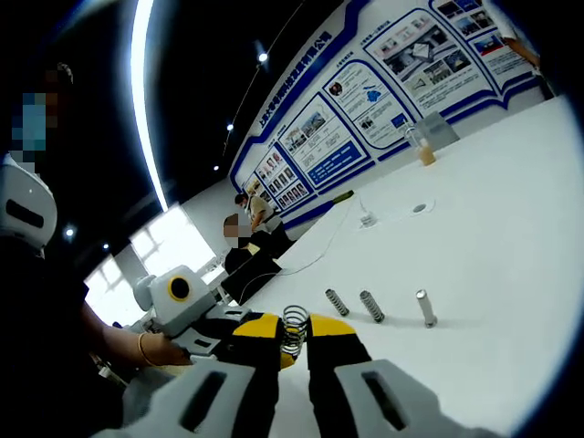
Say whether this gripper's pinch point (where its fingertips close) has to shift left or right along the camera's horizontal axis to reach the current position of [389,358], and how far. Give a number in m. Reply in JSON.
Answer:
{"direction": "right", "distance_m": 0.107}

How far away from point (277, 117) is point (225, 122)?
50.24 inches

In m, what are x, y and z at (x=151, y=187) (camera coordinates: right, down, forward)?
(-3.118, -0.833, 3.265)

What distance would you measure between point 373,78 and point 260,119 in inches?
81.70

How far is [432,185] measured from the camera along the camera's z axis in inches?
18.73

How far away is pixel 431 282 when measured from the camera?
22.1 cm

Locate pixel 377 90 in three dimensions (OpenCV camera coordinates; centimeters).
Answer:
(88.2, -145.3, 154.8)

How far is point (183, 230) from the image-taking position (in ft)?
13.88

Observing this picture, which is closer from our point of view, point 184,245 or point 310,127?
point 310,127

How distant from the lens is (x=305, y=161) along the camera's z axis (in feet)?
9.57

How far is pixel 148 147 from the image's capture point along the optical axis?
1746mm

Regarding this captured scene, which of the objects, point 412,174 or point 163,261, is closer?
point 412,174

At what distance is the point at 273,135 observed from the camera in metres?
2.99

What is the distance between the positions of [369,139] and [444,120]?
104.5 centimetres

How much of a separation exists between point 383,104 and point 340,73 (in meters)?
0.62

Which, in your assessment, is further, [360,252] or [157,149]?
[157,149]

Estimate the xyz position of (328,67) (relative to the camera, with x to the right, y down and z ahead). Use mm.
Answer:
(389, -1877, 1685)

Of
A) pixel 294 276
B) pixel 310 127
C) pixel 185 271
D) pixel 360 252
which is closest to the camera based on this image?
pixel 185 271

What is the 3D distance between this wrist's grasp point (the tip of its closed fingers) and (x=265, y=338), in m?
0.05

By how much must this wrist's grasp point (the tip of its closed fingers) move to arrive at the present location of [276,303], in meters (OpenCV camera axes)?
(-0.059, 0.159, 0.387)

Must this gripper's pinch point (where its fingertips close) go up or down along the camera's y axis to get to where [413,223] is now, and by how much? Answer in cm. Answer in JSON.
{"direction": "up", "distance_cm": 6.8}

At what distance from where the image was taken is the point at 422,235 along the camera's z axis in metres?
0.33

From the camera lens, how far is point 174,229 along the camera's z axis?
4115mm

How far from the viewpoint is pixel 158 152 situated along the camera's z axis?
2607 millimetres

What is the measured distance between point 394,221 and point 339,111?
2091 mm

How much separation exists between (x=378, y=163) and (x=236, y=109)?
2563 mm

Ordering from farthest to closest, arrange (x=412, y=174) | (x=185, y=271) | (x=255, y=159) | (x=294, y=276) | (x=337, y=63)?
(x=255, y=159)
(x=337, y=63)
(x=412, y=174)
(x=294, y=276)
(x=185, y=271)
